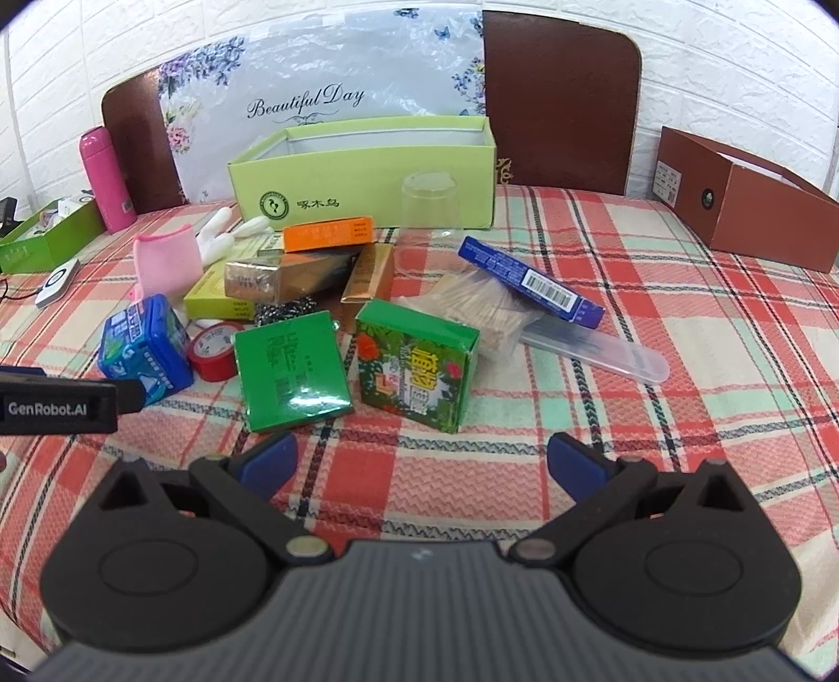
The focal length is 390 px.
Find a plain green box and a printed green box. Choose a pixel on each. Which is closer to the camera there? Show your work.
Plain green box: at (339, 169), depth ≈ 35.4 cm
Printed green box: at (418, 361), depth ≈ 19.7 cm
Compare the depths: 19.7 < 35.4
Answer: printed green box
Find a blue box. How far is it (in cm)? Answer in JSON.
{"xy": [563, 301], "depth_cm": 24.1}
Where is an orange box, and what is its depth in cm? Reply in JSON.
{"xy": [351, 231], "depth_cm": 26.7}
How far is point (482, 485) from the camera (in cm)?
19.0
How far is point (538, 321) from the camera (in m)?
0.28
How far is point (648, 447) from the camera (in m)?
0.20
